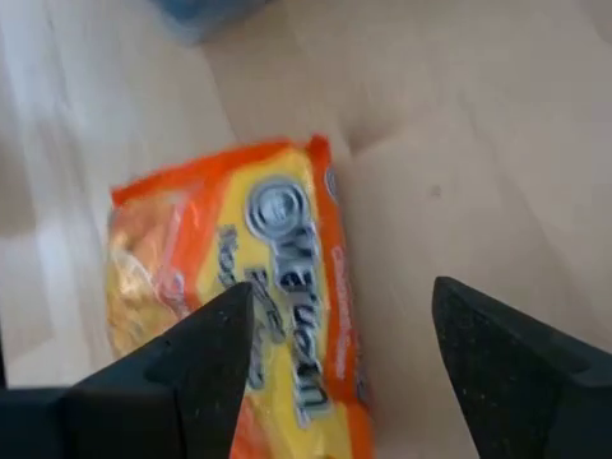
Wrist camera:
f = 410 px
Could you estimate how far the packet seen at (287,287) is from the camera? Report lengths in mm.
Approximately 141 mm.
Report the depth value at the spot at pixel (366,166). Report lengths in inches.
Approximately 6.5 in.
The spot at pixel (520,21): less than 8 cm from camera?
No.
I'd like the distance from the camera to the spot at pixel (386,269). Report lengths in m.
Approximately 0.155 m.
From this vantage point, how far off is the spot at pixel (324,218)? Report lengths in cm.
Approximately 14.6 cm.
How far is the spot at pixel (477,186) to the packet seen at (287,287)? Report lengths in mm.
Approximately 76 mm.
